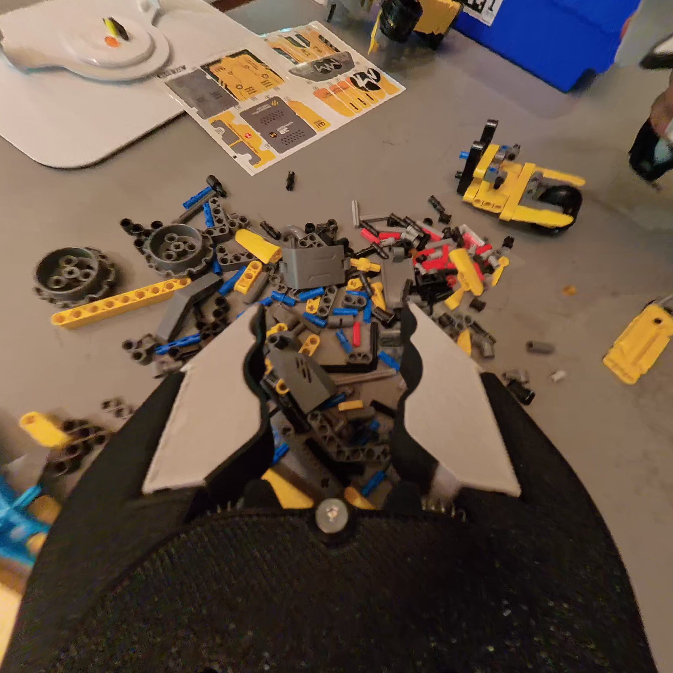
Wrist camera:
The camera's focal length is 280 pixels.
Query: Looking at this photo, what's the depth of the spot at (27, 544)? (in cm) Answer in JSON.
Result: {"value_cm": 11.5}
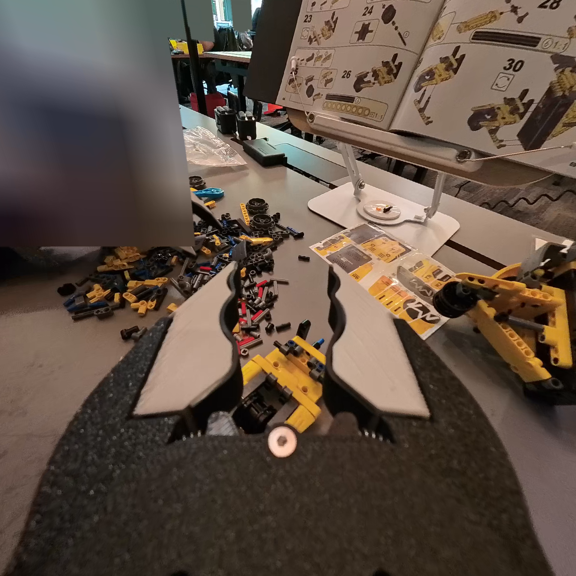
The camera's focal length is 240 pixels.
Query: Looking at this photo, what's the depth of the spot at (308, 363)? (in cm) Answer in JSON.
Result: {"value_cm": 20.3}
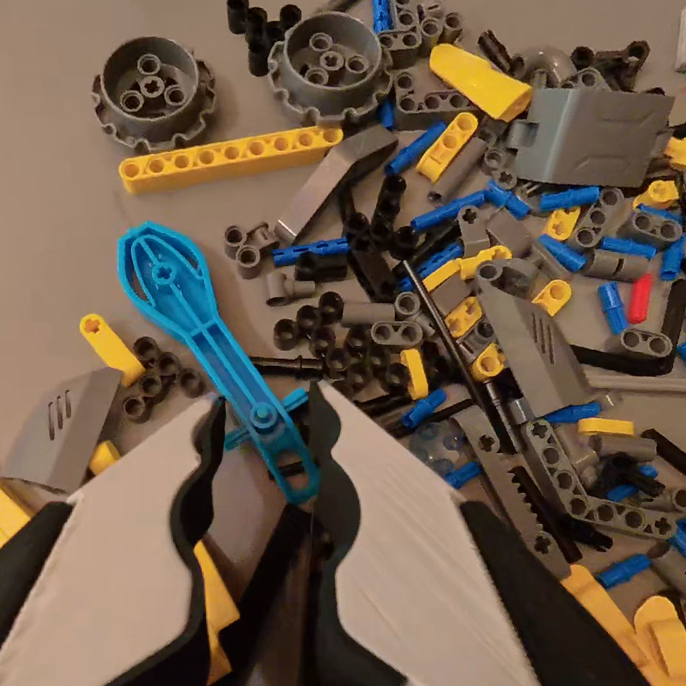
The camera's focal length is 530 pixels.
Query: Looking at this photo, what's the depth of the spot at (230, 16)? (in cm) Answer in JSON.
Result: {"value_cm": 20.0}
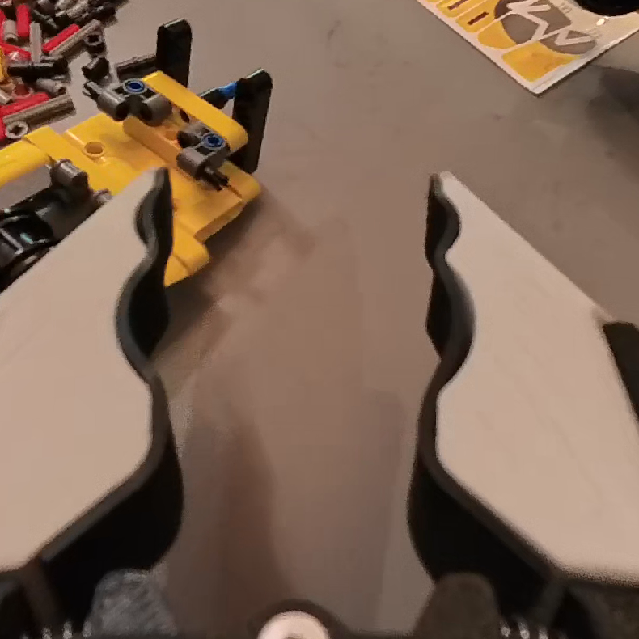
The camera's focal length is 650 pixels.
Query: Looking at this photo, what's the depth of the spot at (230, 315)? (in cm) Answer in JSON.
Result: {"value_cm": 19.2}
